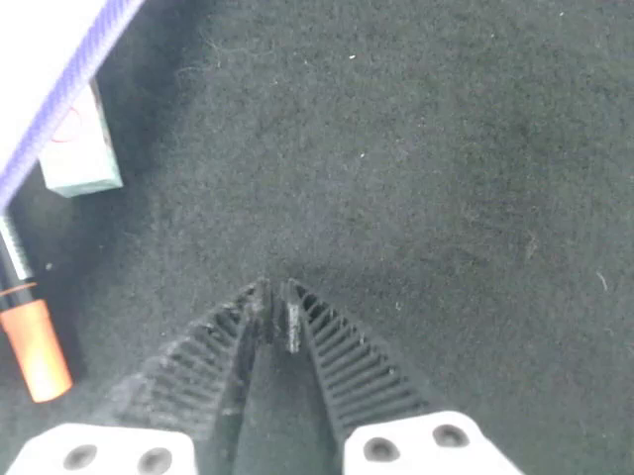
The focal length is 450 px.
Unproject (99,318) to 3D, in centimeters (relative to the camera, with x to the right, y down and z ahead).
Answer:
(-7.0, 2.5, 14.0)

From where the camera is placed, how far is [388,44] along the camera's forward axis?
154 millimetres

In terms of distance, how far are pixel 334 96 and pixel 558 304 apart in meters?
0.107

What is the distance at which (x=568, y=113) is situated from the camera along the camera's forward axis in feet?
0.531

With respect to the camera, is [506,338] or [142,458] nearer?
[142,458]

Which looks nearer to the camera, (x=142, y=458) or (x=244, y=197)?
(x=142, y=458)

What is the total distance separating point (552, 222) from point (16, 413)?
0.612 ft

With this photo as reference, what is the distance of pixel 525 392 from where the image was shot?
0.155m

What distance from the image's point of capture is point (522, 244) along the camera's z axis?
0.158 m

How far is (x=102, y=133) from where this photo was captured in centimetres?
13.5

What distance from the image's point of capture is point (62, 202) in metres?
0.141

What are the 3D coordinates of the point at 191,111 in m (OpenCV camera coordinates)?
(-0.043, -0.041, 0.146)

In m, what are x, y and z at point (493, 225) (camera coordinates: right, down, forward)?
(0.059, -0.004, 0.157)

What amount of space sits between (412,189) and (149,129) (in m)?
0.089

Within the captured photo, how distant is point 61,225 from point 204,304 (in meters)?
0.051

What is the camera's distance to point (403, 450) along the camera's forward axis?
0.253ft

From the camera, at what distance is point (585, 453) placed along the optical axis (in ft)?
0.515

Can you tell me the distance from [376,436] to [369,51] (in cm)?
12.3

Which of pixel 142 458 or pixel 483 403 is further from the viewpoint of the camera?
pixel 483 403

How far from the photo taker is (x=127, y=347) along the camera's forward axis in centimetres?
14.1

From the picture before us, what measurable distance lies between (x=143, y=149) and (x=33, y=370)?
0.074 metres
